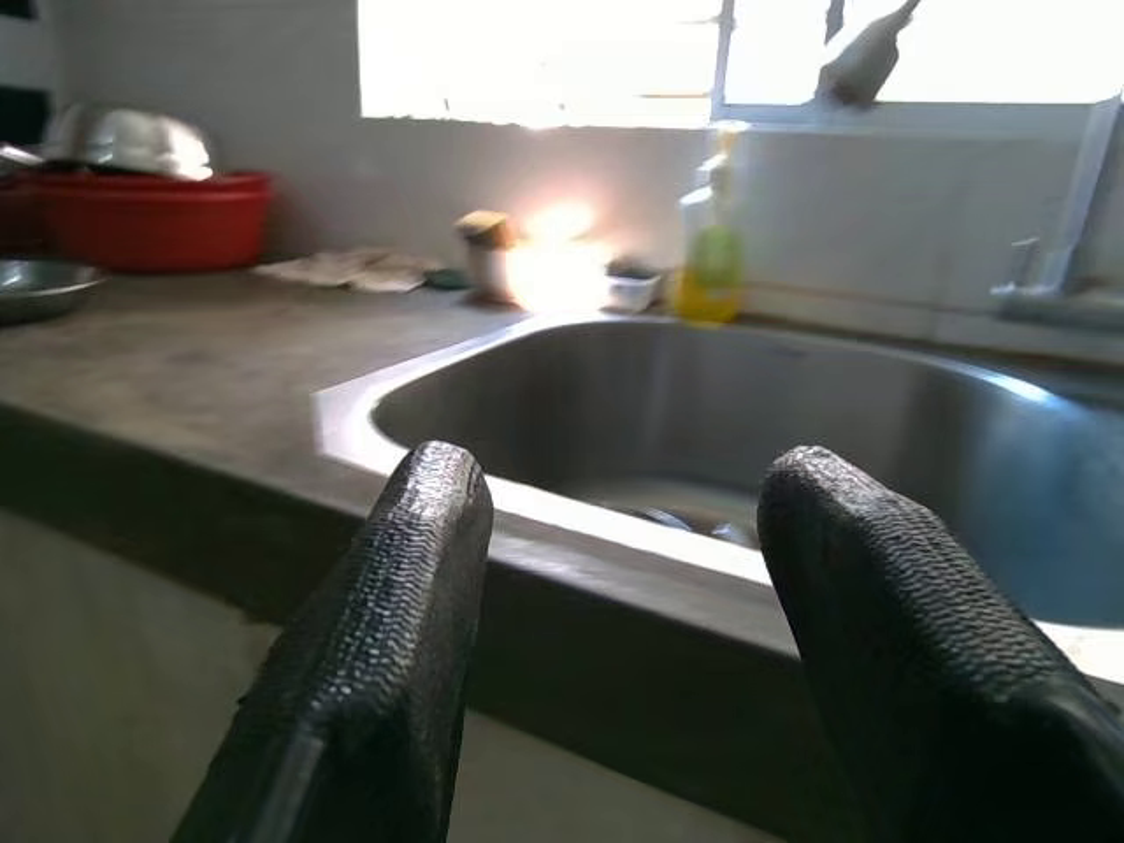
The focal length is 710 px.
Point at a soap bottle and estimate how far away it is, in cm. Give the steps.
Position in the image: (712, 276)
Endpoints: (708, 160), (708, 322)
Apparent size = 322 - 160 = 162 px
Actual size: about 15.8 cm
Depth = focal length * actual size / apparent size = 710 * 15.8 / 162 = 69.2 cm
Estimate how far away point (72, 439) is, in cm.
36.8
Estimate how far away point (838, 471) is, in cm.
9.0
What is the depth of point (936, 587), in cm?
6.5
